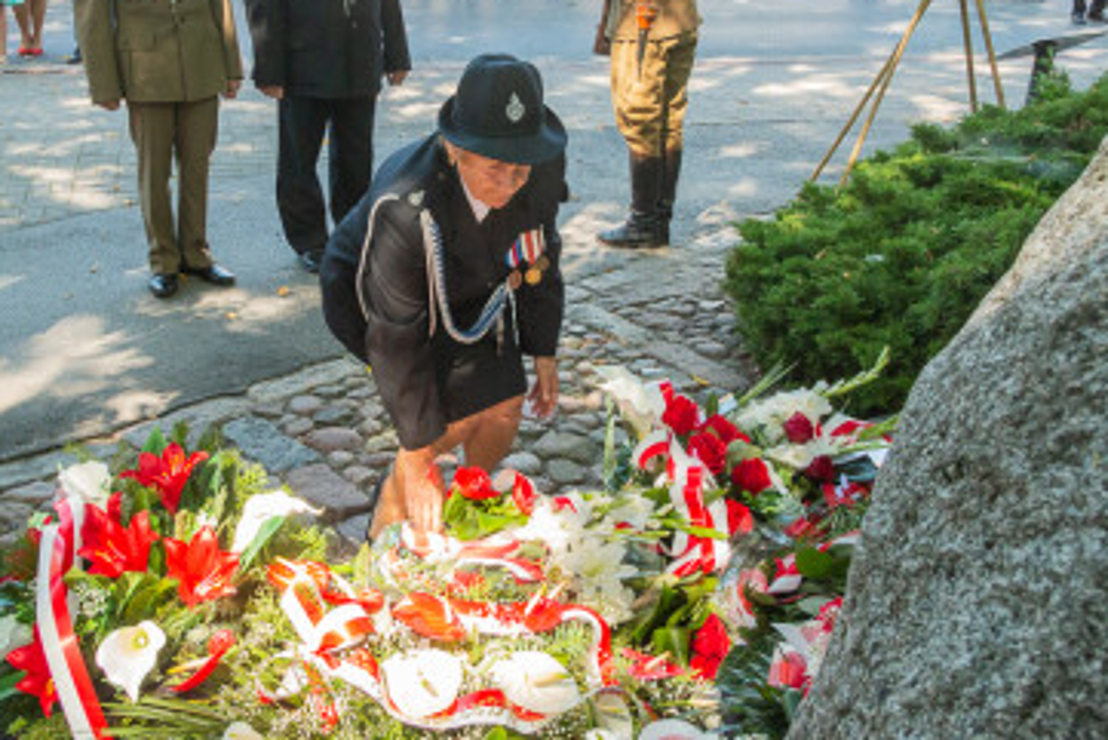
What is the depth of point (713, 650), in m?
2.850
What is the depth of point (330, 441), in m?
4.613
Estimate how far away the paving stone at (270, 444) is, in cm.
454.7
